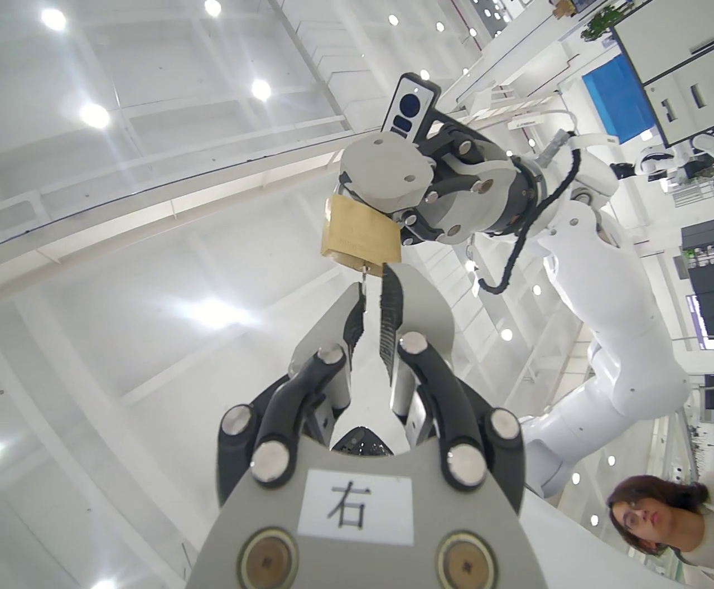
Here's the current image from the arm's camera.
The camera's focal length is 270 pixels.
Between point (179, 361) and point (240, 114), the one lying at greater depth is point (240, 114).
Between point (323, 14) and point (415, 42), the one lying at greater depth is point (415, 42).
Between point (461, 443) and point (162, 261), the one lying at greater depth is point (162, 261).
From the viewpoint of this photo, point (145, 122) is 2.42 metres away.
As the crow flies, point (323, 14) to point (179, 361) is 4.75 metres.
The estimated distance from point (145, 122) to point (415, 42) is 4.51 metres.
